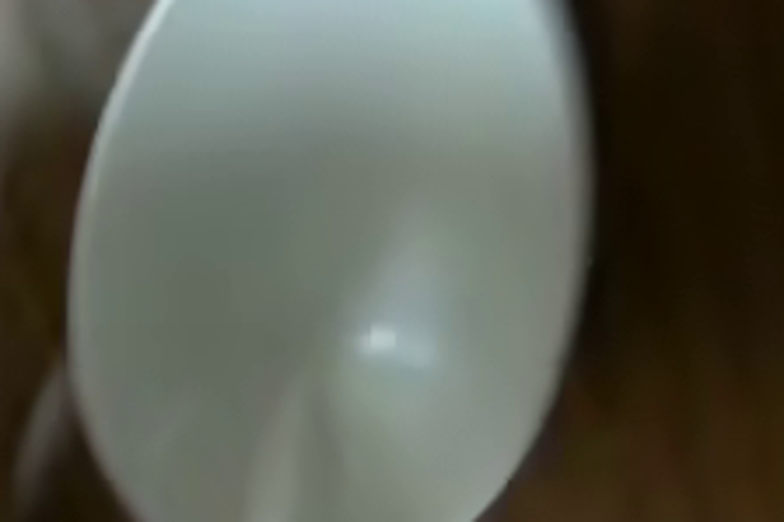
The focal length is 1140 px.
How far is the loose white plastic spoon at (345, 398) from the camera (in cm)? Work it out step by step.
True span ≈ 3.9 cm
Edge pixels: (69, 343), (536, 437)
Span in pixels = √((536 − 69)² + (437 − 343)²) = 476 px
Depth = focal length × true span / span in pixels = 1140 × 3.9 / 476 = 9.3 cm
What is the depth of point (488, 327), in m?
0.09
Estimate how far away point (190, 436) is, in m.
0.10
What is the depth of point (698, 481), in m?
0.10
